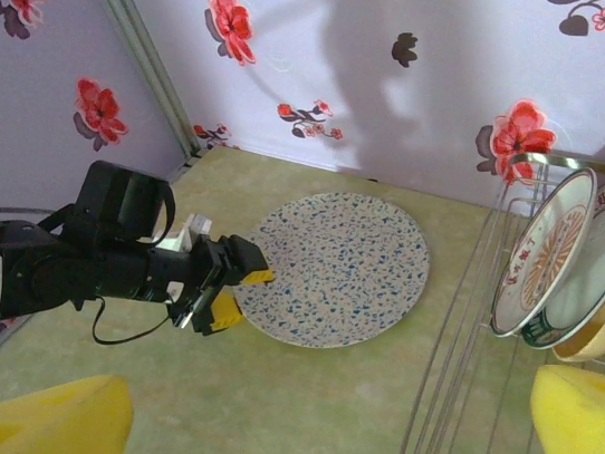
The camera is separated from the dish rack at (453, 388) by 17.3 inches.
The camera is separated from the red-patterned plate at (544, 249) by 17.3 inches.
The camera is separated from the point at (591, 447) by 2.9 inches.
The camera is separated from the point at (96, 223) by 14.5 inches.
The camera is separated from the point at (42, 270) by 13.4 inches.
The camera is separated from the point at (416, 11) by 18.3 inches.
